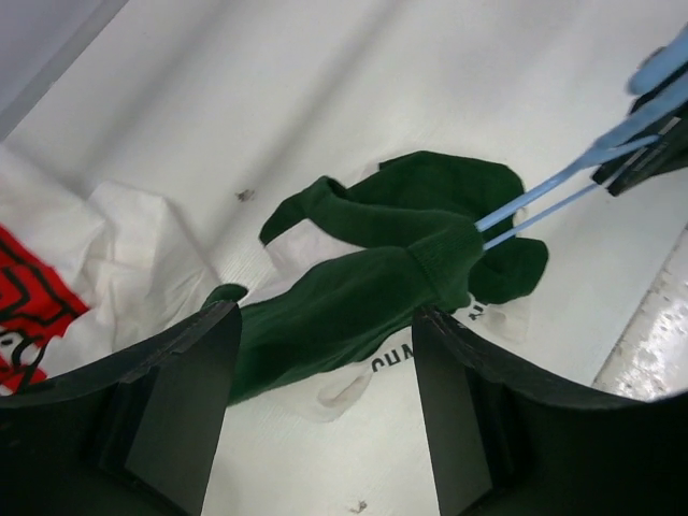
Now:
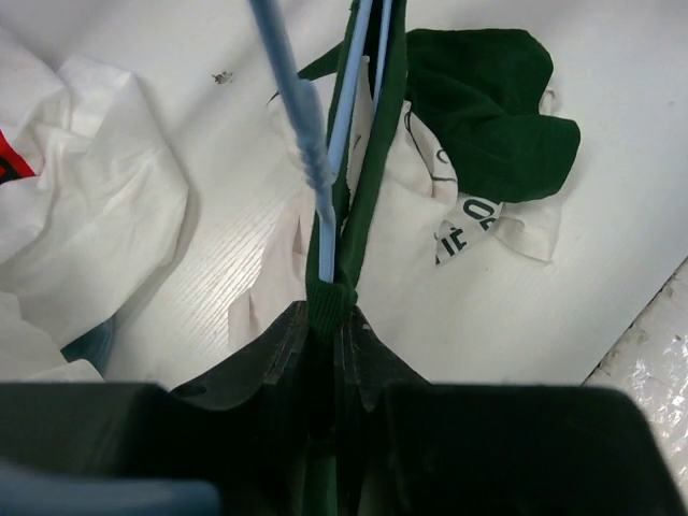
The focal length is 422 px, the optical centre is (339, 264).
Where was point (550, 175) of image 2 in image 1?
[528, 282]
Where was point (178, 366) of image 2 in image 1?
[235, 458]
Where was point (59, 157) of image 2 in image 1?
[115, 291]
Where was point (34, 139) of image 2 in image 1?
[85, 274]
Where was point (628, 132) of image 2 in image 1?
[577, 230]
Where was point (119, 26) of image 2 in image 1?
[142, 150]
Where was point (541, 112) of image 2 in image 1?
[513, 218]
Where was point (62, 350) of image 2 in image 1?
hidden
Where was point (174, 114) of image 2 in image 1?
[204, 232]
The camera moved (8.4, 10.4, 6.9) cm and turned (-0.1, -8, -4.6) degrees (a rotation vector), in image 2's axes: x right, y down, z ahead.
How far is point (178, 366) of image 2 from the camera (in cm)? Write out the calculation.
Match in image 1: (235, 458)
Lens distortion: small
Without the rotation = (235, 458) rotated by (0.1, 8, 4.6) degrees = (281, 446)
Disparity in x = 281 - 178 = 103 px
Pixels from centre = 281 - 339 = -58 px
Depth = (focal length · move right - pixels from centre · move ahead) / disparity = (422 · 8.4 - (-58) · 6.9) / 103 = (3544.8 - (-400.2)) / 103 = 3945 / 103 = 38.3 cm
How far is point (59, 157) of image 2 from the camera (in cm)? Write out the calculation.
Match in image 1: (115, 291)
Lens distortion: small
Without the rotation = (115, 291) rotated by (0.1, 8, 4.6) degrees = (184, 274)
Disparity in x = 184 - 59 = 125 px
Pixels from centre = 184 - 339 = -155 px
Depth = (focal length · move right - pixels from centre · move ahead) / disparity = (422 · 8.4 - (-155) · 6.9) / 125 = (3544.8 - (-1069.5)) / 125 = 4614.3 / 125 = 36.9 cm
